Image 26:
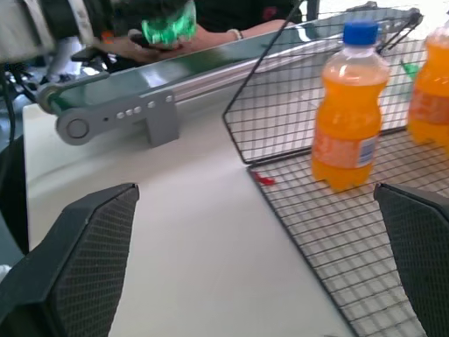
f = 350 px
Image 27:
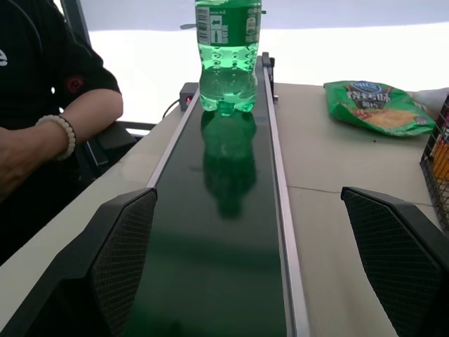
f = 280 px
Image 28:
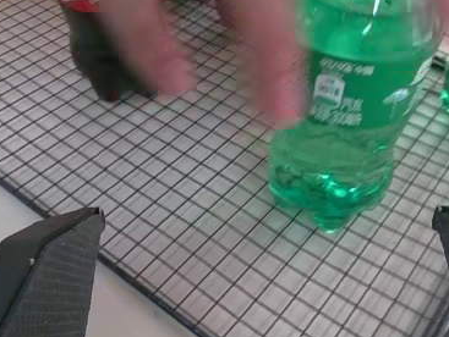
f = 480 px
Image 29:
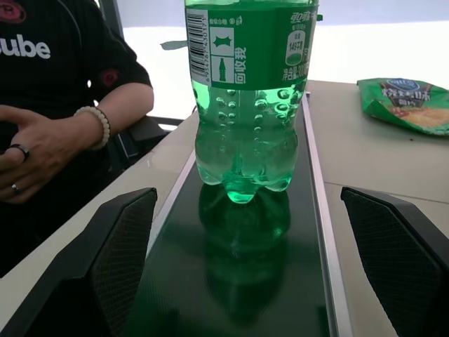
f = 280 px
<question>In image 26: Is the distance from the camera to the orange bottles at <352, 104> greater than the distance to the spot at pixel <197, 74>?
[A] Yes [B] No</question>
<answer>B</answer>
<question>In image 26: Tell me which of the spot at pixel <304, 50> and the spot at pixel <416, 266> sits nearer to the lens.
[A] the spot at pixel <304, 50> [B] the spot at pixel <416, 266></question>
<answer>B</answer>
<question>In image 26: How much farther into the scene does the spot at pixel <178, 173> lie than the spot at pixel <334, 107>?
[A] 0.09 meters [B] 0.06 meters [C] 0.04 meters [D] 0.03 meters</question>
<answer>A</answer>
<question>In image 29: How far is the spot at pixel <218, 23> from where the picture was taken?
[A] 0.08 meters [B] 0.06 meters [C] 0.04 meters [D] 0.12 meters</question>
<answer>D</answer>
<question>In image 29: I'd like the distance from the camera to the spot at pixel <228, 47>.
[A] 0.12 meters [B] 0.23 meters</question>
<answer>A</answer>
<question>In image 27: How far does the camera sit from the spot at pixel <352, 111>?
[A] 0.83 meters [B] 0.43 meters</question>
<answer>B</answer>
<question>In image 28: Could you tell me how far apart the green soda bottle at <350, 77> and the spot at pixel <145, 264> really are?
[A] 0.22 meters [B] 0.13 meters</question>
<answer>B</answer>
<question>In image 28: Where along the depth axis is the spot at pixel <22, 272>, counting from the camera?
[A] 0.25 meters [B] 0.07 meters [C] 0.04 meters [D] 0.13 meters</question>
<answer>B</answer>
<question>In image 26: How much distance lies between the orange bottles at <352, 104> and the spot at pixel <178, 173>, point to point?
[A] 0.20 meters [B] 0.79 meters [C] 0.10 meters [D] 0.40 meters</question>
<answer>A</answer>
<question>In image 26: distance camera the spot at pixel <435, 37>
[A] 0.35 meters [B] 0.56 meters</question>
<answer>A</answer>
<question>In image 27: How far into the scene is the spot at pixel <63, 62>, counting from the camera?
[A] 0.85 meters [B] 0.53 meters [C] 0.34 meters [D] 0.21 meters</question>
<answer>B</answer>
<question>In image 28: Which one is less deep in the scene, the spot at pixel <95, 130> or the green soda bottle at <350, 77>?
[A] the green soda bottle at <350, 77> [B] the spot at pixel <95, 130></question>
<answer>A</answer>
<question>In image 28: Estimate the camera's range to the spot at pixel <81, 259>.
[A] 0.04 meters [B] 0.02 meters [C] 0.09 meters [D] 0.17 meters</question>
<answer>C</answer>
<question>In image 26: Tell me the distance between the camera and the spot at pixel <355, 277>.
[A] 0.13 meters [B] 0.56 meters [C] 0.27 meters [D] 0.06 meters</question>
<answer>C</answer>
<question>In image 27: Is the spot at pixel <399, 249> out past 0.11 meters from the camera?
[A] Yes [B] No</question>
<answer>B</answer>
